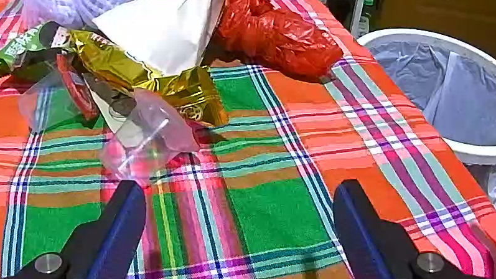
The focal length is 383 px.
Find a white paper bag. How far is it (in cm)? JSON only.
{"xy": [172, 19], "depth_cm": 25.2}
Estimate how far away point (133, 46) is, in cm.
24.7
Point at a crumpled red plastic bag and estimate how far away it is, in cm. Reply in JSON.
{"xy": [278, 35], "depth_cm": 28.3}
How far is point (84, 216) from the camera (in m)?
0.173
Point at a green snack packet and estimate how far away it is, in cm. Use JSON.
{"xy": [23, 51], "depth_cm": 24.7}
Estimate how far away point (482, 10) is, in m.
1.247
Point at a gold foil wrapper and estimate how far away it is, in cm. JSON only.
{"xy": [160, 81], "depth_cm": 21.0}
